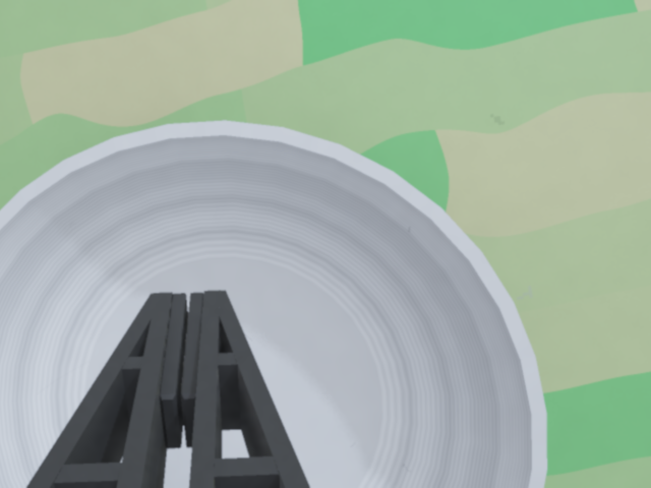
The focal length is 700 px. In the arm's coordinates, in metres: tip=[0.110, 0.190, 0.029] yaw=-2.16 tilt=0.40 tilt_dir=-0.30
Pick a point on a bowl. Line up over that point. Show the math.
Bowl: at (304, 281)
Spot straight below the gripper: (232, 269)
Error right in the picture ~ 0.017 m
Error up in the picture ~ -0.003 m
Picture right, in the arm's axes = (cos(yaw), sin(yaw)) = (cos(-2.16), sin(-2.16)) = (-0.556, -0.831)
Picture up, in the arm's axes = (-sin(yaw), cos(yaw)) = (0.831, -0.556)
Move = error right * picture right + error up * picture up = 0.017 * (-0.556, -0.831) + (-0.003) * (0.831, -0.556) = (-0.012, -0.012) m
New position = tip + move = (0.110, 0.190) + (-0.012, -0.012) = (0.098, 0.178) m
Length of the move = sqrt((-0.012)**2 + (-0.012)**2) = 0.017 m
Lined up already (within 0.02 m)? 0.017 < 0.02, so yes
